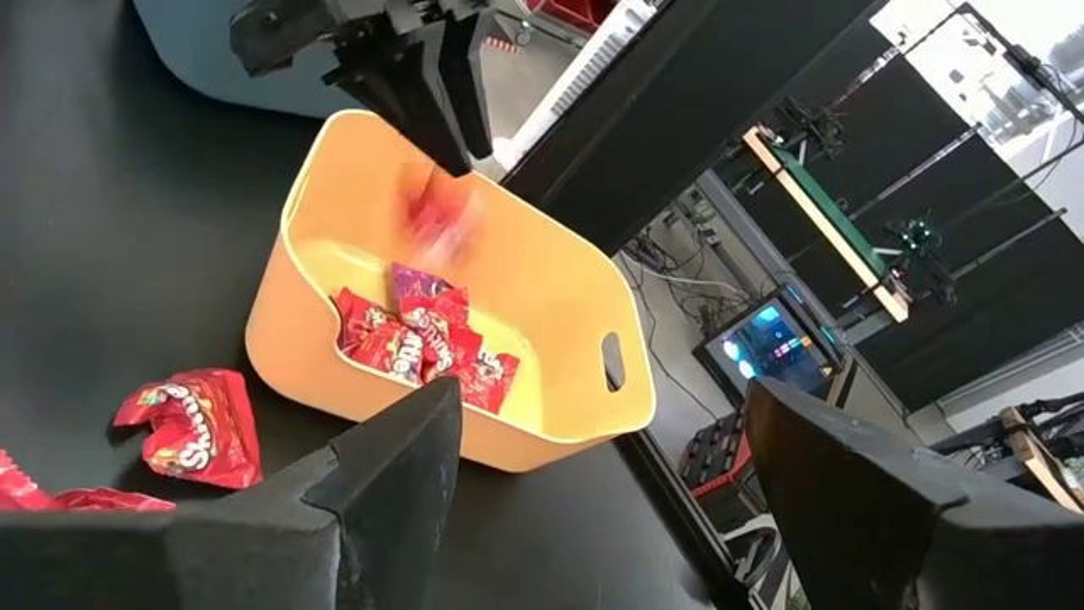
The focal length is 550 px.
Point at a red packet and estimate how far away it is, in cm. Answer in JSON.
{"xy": [200, 446], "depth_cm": 27.9}
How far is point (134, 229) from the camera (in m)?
0.350
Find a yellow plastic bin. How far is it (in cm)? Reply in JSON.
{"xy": [551, 295], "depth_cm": 50.8}
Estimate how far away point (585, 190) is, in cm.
154.8
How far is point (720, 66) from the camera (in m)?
1.380
